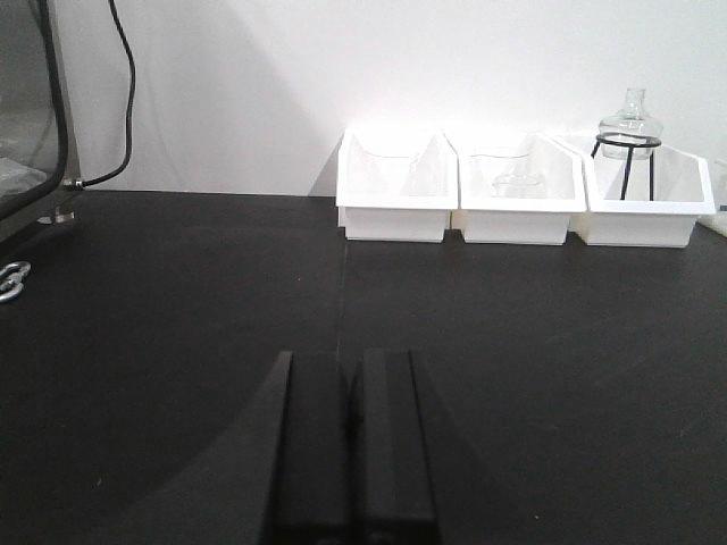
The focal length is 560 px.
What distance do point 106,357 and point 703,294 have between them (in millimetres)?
599

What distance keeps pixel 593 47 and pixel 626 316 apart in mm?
467

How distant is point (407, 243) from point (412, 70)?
0.293m

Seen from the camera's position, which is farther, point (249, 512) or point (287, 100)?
point (287, 100)

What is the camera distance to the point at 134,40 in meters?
0.856

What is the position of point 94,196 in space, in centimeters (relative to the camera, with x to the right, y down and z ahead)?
(-41.4, -7.8, 90.9)

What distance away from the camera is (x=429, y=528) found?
69mm

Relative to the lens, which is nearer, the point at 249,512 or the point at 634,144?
the point at 249,512

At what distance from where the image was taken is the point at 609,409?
1.385ft

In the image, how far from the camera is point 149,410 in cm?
40.9

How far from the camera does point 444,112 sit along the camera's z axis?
34.79 inches

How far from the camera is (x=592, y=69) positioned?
33.54 inches

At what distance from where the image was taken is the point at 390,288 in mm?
606

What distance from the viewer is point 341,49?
85.2 centimetres

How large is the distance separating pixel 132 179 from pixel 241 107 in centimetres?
22.7

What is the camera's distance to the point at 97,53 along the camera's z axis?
34.01 inches

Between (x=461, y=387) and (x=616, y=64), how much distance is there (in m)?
0.637

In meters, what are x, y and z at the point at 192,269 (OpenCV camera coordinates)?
(-0.183, 0.028, 0.643)

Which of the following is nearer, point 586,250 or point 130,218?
point 586,250

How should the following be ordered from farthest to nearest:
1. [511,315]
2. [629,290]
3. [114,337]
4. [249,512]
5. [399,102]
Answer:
[399,102] → [629,290] → [511,315] → [114,337] → [249,512]

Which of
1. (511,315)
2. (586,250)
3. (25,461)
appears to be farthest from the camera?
(586,250)

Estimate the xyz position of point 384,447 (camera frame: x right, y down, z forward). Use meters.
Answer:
(0.005, 0.030, 0.083)

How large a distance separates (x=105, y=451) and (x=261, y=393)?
0.325m
